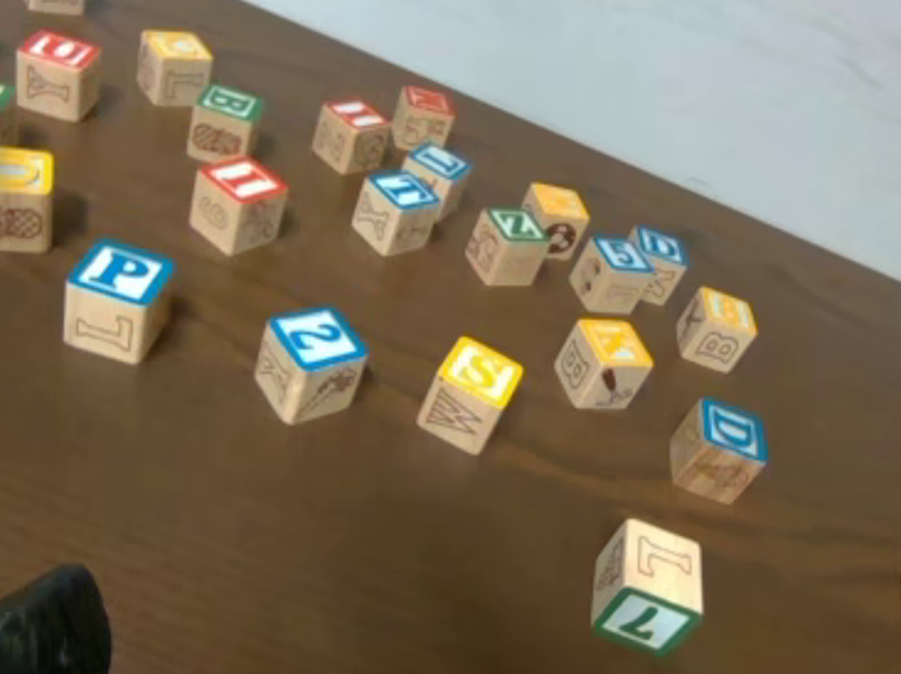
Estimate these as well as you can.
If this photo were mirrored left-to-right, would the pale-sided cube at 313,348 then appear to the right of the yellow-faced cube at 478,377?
yes

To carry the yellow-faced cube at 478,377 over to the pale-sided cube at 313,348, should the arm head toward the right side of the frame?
no

